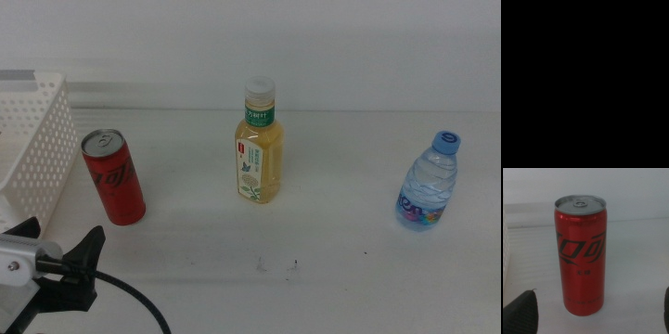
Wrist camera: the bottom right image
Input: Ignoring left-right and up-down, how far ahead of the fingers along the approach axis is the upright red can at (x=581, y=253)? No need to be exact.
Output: About 10 centimetres
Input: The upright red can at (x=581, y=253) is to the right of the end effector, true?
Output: No
